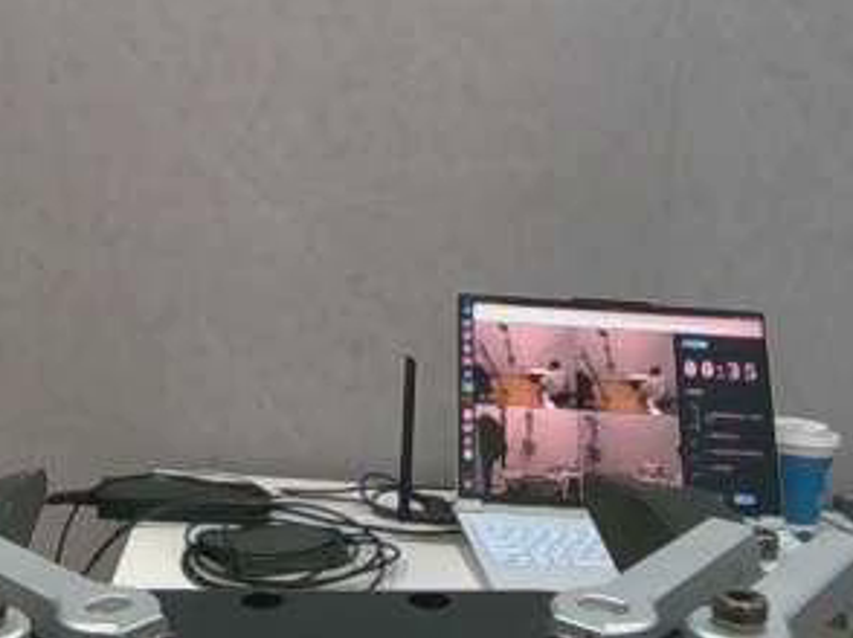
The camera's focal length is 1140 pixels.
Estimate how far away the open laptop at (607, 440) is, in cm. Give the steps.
True size ≈ 33.6 cm
Edge pixels: (459, 440), (773, 440)
Size in the image = 773 − 459 = 314 px
Depth = focal length × true size ÷ size in the image = 1140 × 33.6 ÷ 314 = 122.0 cm
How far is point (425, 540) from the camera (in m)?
1.154
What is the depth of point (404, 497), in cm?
115.6
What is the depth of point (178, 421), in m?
1.421
